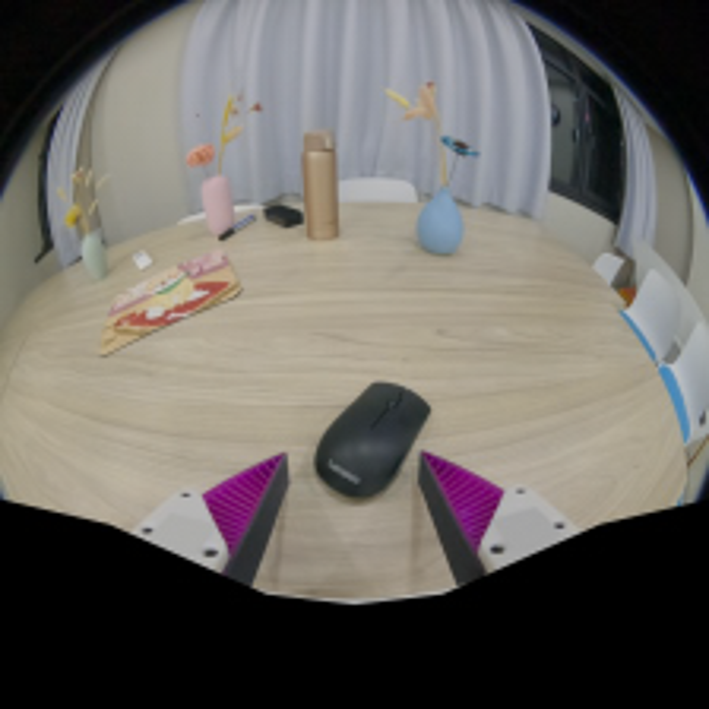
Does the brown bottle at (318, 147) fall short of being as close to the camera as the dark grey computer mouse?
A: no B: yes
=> B: yes
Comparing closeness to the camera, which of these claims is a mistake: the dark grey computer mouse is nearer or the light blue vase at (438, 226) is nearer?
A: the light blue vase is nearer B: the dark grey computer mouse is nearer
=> A: the light blue vase is nearer
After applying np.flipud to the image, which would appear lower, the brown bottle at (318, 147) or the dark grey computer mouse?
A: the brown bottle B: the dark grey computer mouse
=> A: the brown bottle
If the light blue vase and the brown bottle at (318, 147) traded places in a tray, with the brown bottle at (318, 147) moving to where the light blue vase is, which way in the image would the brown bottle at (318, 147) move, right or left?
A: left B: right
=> B: right
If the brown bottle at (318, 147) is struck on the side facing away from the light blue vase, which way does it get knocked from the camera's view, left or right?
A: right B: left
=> A: right
